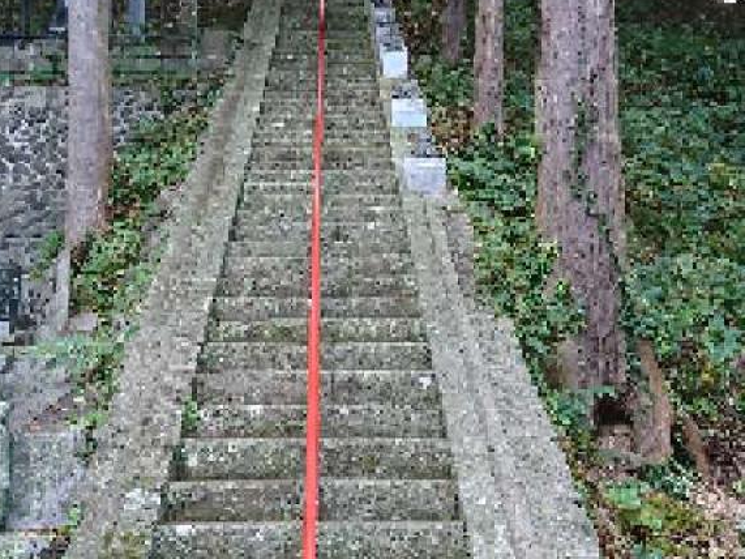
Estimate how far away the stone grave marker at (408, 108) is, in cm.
950.8
